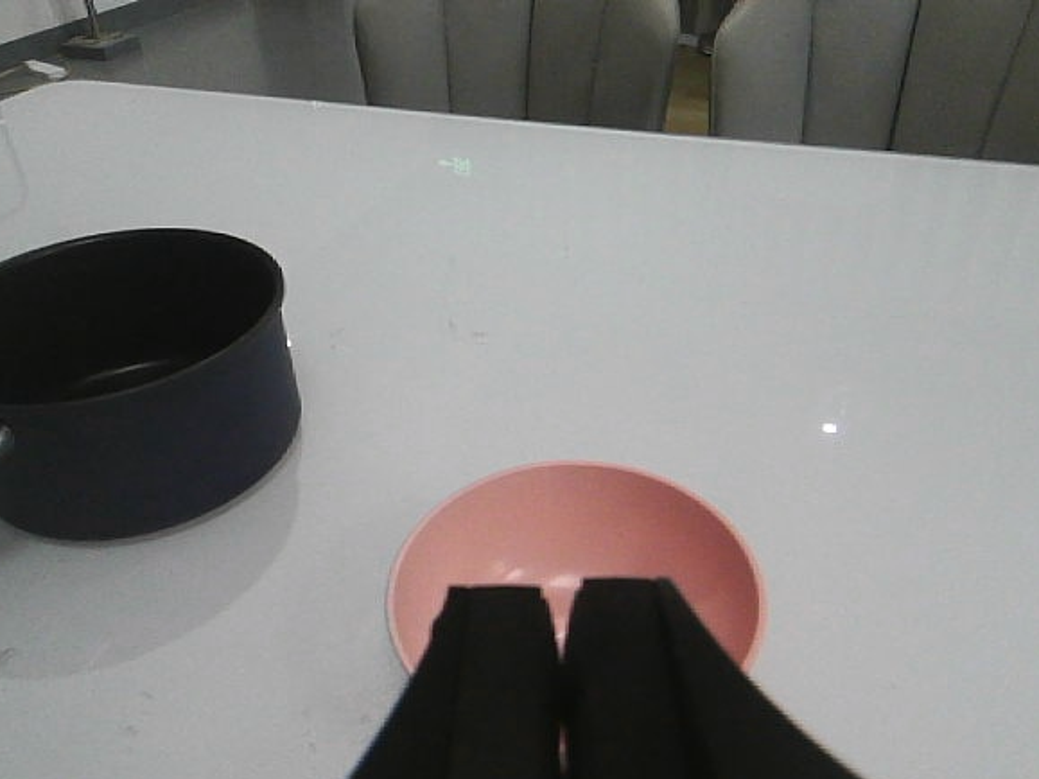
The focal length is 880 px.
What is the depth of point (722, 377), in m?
0.517
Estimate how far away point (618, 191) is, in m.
0.740
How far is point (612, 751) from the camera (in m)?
0.079
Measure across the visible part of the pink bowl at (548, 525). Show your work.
Physical span ≈ 13.3 cm
Edges: (393, 567), (754, 563)
Span in the image = √((754 − 393)² + (567 − 563)²) = 361 px
